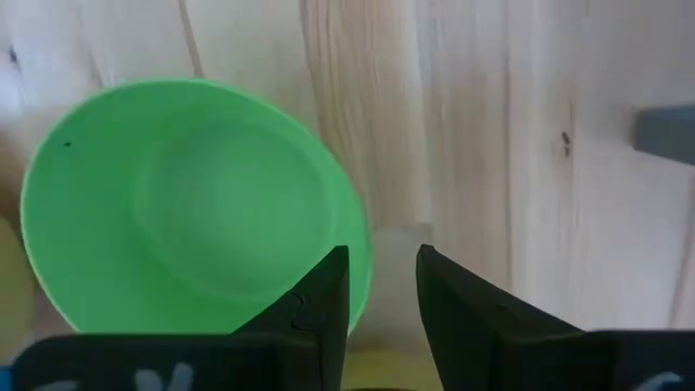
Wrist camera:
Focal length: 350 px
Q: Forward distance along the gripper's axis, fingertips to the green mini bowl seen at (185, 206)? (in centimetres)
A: About 5.9 centimetres
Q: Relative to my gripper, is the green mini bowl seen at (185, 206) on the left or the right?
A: Left
